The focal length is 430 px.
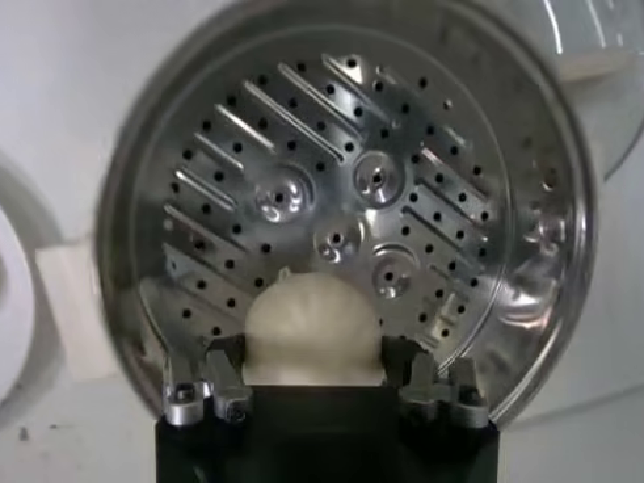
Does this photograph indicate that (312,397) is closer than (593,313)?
Yes

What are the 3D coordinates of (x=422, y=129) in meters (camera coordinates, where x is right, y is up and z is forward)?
(0.072, 0.080, 0.313)

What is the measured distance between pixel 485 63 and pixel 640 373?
0.54 metres

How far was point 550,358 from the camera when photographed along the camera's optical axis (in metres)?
0.28

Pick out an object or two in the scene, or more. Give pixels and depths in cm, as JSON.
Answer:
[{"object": "perforated steamer", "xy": [394, 158], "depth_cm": 31.0}]

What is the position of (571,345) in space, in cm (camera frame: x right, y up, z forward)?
(31.3, -13.1, 56.1)

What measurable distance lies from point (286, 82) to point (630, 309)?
544 millimetres

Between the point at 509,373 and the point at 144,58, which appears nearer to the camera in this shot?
the point at 509,373

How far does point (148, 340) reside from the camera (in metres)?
0.25

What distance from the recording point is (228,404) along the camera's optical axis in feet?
0.46

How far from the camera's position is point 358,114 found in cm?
29.9

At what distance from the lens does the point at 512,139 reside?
30.7 centimetres

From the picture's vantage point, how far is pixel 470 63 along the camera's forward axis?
0.929ft

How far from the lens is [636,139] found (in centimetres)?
53.0

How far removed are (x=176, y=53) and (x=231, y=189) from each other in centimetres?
9.7

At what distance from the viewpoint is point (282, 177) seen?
0.955ft

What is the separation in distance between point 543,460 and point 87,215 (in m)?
0.56

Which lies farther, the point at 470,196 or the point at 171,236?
the point at 470,196
